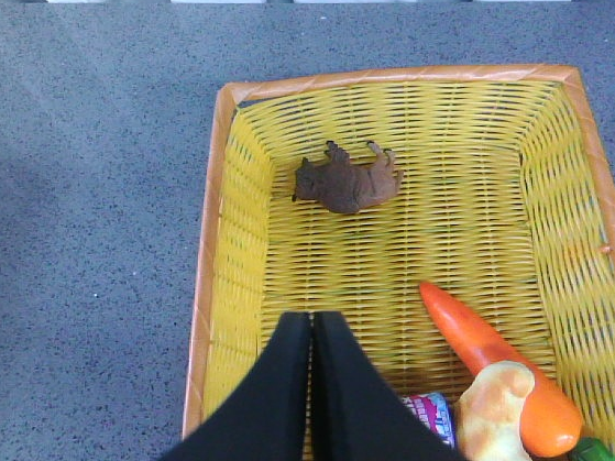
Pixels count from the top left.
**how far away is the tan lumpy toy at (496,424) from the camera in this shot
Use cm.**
33.0 centimeters

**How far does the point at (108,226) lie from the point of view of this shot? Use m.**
0.469 meters

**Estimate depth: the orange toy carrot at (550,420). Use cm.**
34.0 centimeters

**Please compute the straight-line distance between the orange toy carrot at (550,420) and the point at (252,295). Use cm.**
21.6 centimeters

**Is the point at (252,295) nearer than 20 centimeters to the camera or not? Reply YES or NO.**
NO

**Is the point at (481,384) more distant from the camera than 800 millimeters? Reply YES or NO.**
NO

